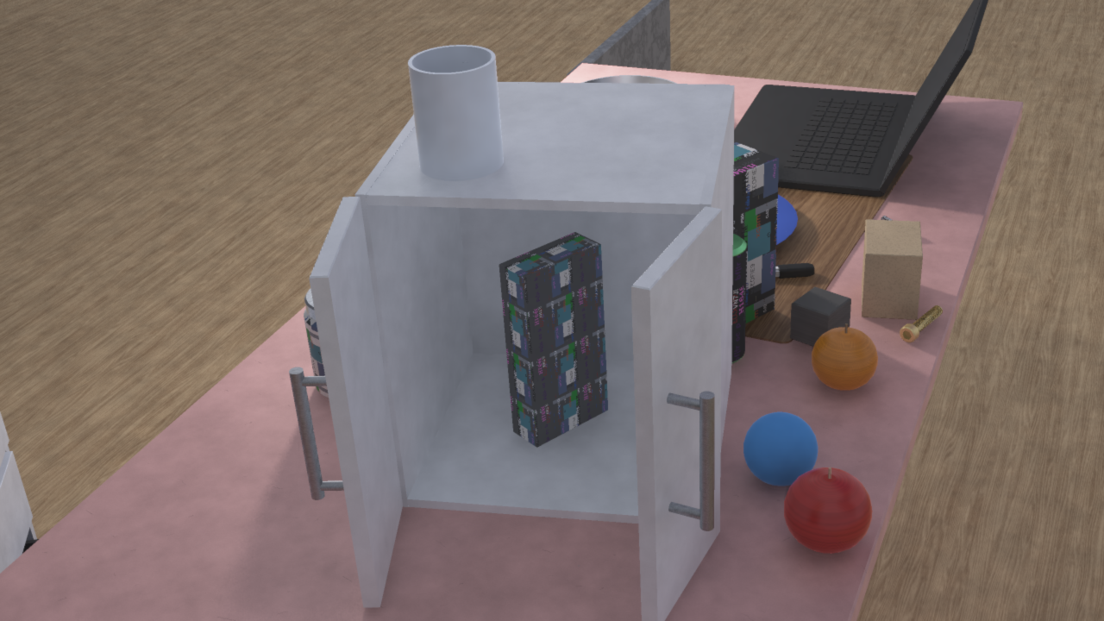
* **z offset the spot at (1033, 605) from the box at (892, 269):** 0.8 m.
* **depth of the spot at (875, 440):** 1.3 m.
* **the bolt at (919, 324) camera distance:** 1.4 m.
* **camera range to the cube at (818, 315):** 1.4 m.
